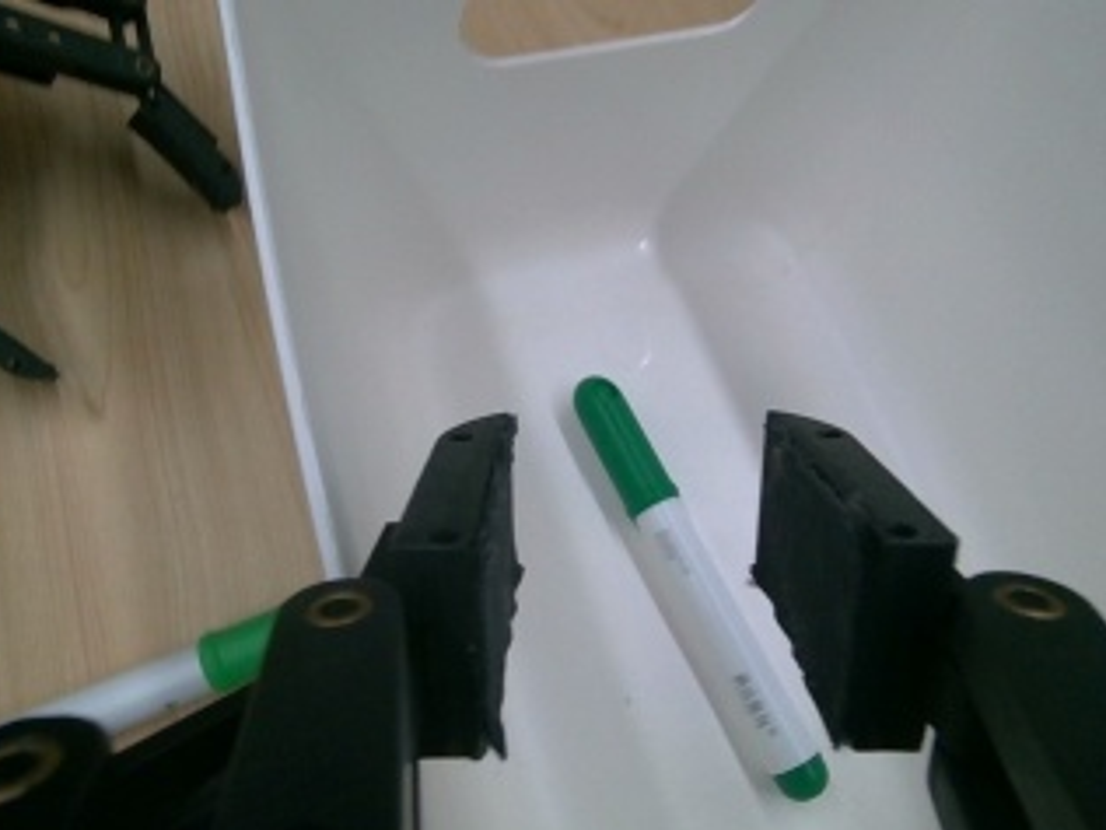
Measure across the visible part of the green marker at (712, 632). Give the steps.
Actual size ≈ 13.7 cm
Endpoints: (579, 387), (803, 799)
Size in pixels = sqrt((803 - 579)^2 + (799 - 387)^2) = 469 px
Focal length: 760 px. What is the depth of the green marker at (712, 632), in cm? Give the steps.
Distance = focal length * actual size / size in pixels = 760 * 13.7 / 469 = 22.2 cm
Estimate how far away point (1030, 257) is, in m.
0.20
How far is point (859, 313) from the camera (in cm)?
25.7
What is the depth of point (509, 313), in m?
0.26
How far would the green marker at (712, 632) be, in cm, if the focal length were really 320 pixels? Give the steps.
Distance = focal length * actual size / size in pixels = 320 * 13.7 / 469 = 9.3 cm
